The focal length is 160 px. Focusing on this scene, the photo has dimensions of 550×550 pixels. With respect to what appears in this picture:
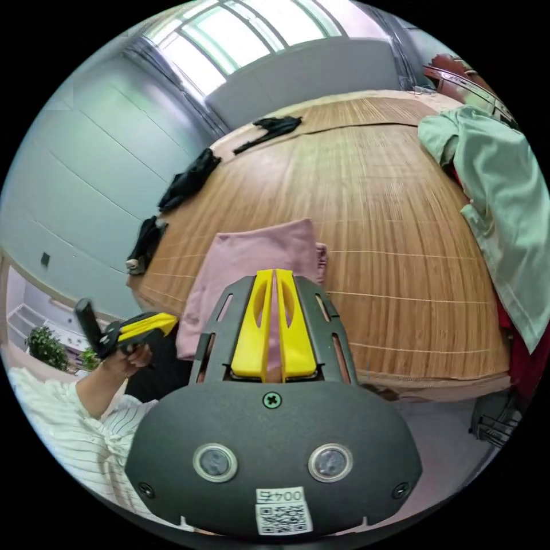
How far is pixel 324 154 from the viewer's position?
0.46 meters

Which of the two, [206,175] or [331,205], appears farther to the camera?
[206,175]

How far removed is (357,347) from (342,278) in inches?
4.82

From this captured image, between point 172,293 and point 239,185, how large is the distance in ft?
1.72

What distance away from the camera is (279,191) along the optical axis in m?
0.47

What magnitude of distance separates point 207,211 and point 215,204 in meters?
0.05

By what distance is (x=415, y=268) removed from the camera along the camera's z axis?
21.8 centimetres

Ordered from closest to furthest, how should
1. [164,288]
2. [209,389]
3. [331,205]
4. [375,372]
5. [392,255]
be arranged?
[209,389] < [375,372] < [392,255] < [331,205] < [164,288]

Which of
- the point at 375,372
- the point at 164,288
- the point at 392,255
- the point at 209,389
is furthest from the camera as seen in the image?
the point at 164,288

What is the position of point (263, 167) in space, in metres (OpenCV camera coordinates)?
(-0.055, -0.484, 0.598)

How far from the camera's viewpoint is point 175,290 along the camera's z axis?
1.728ft

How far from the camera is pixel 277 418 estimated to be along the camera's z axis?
0.04m

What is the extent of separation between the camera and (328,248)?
31.2 cm

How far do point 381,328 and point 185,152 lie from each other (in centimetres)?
304.6

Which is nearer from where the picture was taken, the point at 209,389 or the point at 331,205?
the point at 209,389

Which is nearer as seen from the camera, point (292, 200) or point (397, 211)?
point (397, 211)

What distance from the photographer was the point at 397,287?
0.731 ft

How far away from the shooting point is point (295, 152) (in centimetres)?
54.3

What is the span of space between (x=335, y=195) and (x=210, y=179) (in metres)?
0.87

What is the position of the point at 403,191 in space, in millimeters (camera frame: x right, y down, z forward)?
(305, -209, 276)

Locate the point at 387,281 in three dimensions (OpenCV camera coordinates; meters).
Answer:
(0.190, 0.004, 0.234)

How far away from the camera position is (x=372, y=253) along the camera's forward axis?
26.5cm

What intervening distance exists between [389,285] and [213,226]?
590mm
